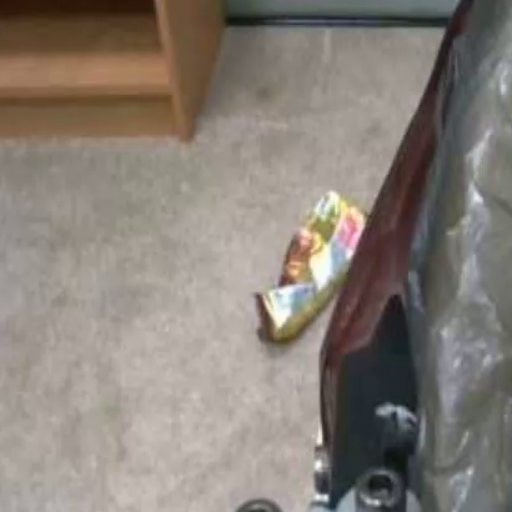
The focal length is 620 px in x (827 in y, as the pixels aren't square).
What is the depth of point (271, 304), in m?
0.635
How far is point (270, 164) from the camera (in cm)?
85.1
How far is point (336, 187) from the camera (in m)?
0.815
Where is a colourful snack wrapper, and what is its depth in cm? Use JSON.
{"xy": [321, 247], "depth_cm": 70.7}
